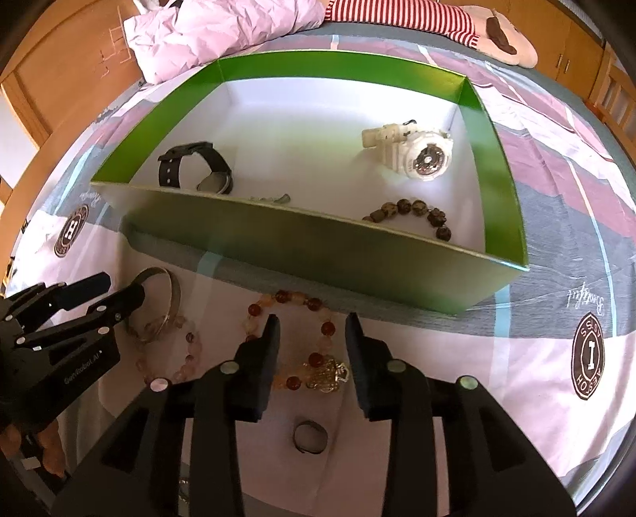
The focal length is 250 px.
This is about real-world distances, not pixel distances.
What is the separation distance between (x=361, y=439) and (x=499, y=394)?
0.094 m

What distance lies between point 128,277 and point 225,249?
10.5cm

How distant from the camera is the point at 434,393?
6.8 centimetres

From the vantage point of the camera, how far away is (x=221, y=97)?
0.230 meters

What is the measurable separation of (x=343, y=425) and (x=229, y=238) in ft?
0.399

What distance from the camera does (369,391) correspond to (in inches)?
2.78

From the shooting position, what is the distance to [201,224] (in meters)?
0.122

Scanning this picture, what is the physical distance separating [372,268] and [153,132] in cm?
21.9

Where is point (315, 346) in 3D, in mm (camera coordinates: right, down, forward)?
(1, 50, 133)

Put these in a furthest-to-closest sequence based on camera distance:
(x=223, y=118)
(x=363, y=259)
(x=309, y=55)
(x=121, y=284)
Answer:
(x=223, y=118) → (x=309, y=55) → (x=121, y=284) → (x=363, y=259)

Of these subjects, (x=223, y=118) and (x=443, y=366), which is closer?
(x=443, y=366)

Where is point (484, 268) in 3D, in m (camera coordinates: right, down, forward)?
(0.066, 0.003, 0.078)

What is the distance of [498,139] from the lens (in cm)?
10.1

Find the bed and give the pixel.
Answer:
(537, 278)

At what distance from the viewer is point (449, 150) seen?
0.149m

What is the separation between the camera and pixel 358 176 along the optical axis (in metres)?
0.184

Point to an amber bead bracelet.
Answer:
(296, 342)

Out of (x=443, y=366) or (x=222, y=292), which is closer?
(x=443, y=366)

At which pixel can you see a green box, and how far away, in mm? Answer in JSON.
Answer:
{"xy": [318, 247], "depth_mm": 106}

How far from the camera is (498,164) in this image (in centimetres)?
10.1
